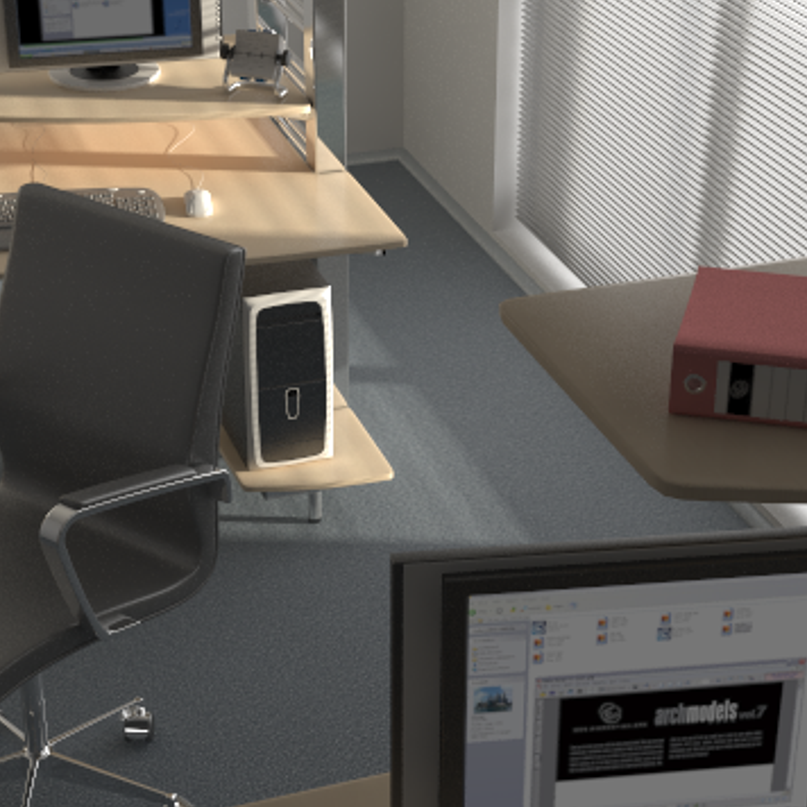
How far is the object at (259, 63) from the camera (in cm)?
440.0
